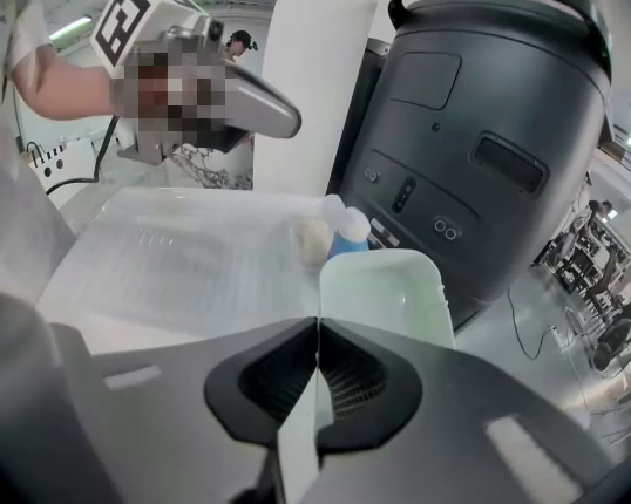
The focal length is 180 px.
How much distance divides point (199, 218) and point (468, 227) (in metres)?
0.478

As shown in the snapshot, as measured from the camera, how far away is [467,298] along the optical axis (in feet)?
0.974

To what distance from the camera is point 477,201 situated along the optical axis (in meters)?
0.230

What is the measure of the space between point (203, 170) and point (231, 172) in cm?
12.9

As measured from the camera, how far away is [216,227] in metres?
0.275

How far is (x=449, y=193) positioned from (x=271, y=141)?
1.457 ft

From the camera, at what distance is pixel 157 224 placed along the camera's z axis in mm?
243

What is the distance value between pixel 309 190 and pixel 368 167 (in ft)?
0.680

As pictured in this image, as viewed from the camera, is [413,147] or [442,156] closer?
[442,156]

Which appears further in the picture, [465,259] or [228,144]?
[465,259]

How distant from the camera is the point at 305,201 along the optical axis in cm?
34.3

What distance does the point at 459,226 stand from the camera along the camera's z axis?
0.890 ft

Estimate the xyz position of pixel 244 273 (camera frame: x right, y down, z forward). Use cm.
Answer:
(-10.2, 3.2, 24.7)

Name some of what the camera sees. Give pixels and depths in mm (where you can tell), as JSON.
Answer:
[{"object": "blue bottle", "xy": [350, 229], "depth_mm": 157}, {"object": "pale green flat plastic board", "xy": [393, 295]}]

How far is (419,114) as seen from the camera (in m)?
0.264

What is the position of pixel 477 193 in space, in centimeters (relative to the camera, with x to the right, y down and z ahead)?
(27.9, -9.3, 22.6)

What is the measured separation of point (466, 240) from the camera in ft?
0.876

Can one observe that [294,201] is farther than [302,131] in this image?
No
